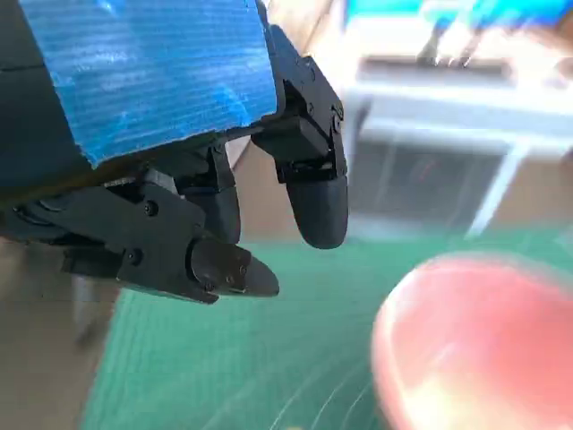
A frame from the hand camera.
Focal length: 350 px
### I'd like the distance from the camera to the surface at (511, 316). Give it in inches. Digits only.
11

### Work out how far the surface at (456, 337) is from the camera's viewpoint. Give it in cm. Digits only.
31

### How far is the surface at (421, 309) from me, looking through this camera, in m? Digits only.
0.29

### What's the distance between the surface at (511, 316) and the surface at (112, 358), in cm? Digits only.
35

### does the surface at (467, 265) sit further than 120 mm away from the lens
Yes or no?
yes

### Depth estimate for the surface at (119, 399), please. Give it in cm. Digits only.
29

